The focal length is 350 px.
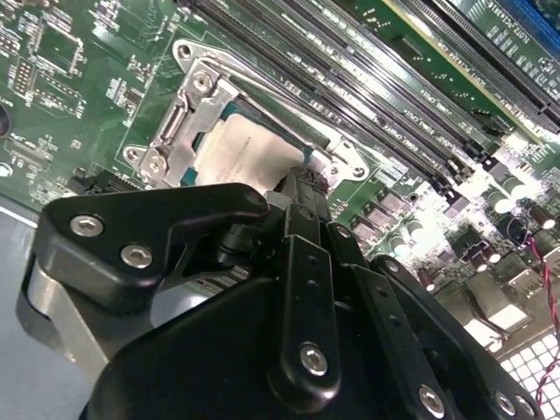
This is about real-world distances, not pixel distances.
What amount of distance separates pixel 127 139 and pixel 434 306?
146mm

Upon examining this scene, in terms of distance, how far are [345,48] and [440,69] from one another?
38mm

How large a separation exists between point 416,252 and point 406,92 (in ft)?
0.291

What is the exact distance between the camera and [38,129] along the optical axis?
0.163 meters

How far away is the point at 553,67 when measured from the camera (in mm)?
139

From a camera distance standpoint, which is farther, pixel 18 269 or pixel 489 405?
pixel 18 269

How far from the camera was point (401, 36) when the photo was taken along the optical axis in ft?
0.385

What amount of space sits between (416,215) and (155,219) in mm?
140

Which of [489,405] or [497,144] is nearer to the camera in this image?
[489,405]

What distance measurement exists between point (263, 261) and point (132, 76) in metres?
0.102

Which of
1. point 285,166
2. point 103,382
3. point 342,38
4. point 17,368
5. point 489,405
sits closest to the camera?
point 103,382

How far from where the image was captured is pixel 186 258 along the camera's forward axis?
0.320 feet

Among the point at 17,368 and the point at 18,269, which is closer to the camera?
the point at 18,269

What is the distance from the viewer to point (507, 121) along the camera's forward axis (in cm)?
12.5

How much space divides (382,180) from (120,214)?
127mm

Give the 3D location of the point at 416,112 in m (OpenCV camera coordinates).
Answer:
(0.060, -0.042, 0.150)

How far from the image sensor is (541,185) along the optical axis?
0.168 metres

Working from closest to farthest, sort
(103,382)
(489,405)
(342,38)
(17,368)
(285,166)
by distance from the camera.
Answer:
(103,382) < (489,405) < (342,38) < (285,166) < (17,368)

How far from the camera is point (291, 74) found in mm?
144

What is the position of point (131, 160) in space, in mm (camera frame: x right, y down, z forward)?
(-71, -23, 168)

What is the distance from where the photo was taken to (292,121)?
6.04 inches

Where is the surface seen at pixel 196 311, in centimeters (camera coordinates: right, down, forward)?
(-1.6, 2.1, 7.0)

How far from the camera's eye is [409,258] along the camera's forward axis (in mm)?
193
